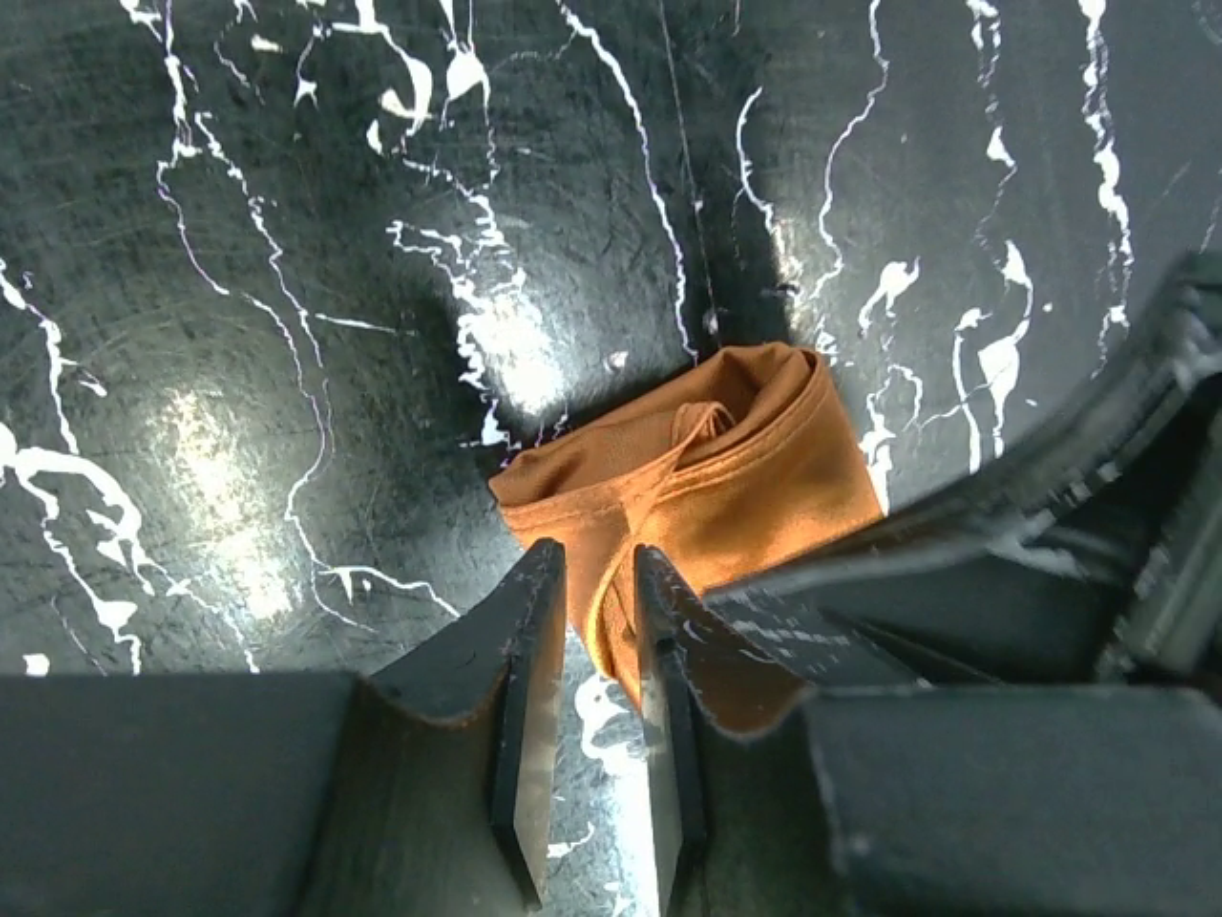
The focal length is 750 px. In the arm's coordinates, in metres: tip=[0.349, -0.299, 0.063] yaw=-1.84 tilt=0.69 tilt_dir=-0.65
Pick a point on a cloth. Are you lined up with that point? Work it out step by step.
Cloth: pixel (732, 469)
Where the gripper would land if it went straight down: (572, 523)
Offset right in the picture: about 0.037 m
Offset up in the picture: about 0.012 m
Picture right, in the arm's axes = (cos(yaw), sin(yaw)) = (cos(-1.84), sin(-1.84)) = (-0.266, -0.964)
Picture up, in the arm's axes = (-sin(yaw), cos(yaw)) = (0.964, -0.266)
Move = offset right * picture right + offset up * picture up = 0.037 * (-0.266, -0.964) + 0.012 * (0.964, -0.266) = (0.002, -0.039) m
Goal = tip + move = (0.349, -0.299) + (0.002, -0.039) = (0.351, -0.338) m
Distance to move = sqrt(0.002^2 + (-0.039)^2) = 0.039 m
Lined up (within 0.02 m)? 0.039 >= 0.02, so no
